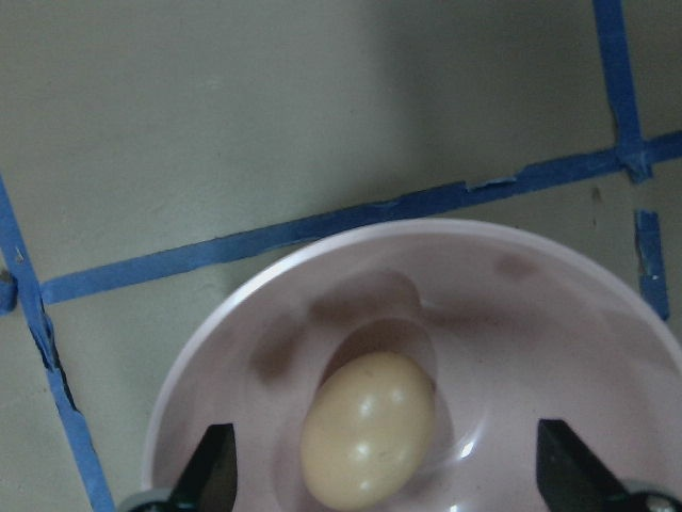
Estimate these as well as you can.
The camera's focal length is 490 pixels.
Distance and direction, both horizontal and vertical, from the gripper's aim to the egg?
left by 5 mm, up by 3 mm
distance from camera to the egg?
160 mm
